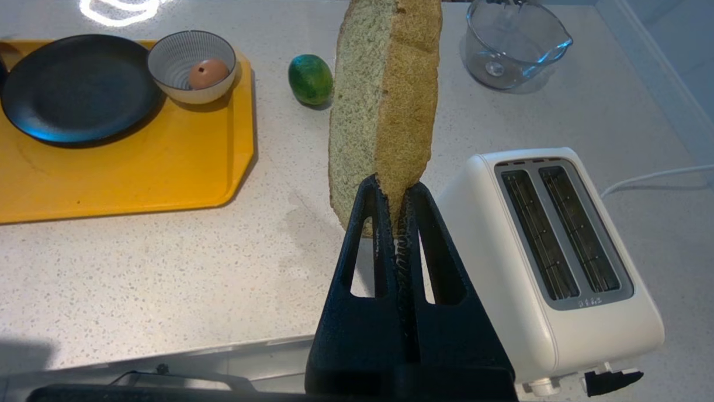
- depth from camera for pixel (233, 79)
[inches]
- Depth: 21.4 in.
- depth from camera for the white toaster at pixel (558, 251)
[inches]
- Depth: 13.8 in.
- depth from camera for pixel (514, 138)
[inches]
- Depth: 24.9 in.
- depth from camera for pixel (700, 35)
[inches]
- Depth: 26.2 in.
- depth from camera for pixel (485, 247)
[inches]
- Depth: 14.8 in.
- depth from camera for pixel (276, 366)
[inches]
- Depth: 16.9 in.
